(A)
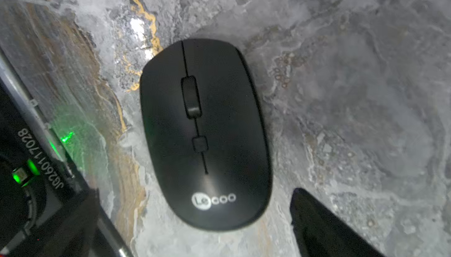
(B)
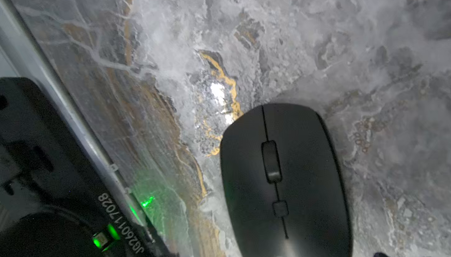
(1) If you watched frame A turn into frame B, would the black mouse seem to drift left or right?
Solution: Right.
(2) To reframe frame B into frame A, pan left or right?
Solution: Right.
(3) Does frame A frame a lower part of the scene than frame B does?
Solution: Yes.
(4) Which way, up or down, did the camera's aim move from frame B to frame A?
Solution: Down.
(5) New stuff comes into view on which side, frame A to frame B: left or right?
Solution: Left.
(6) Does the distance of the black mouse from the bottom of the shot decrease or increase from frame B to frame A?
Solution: Increase.
